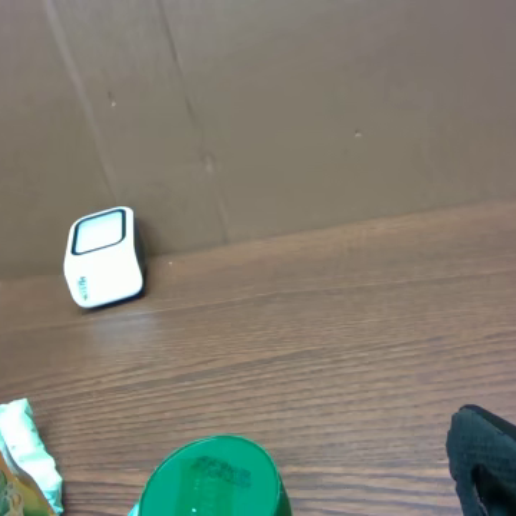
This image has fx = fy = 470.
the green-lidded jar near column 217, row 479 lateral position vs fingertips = 0.5 centimetres left.
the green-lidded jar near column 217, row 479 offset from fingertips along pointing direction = 7.7 centimetres.
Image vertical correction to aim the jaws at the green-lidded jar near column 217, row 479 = Down.
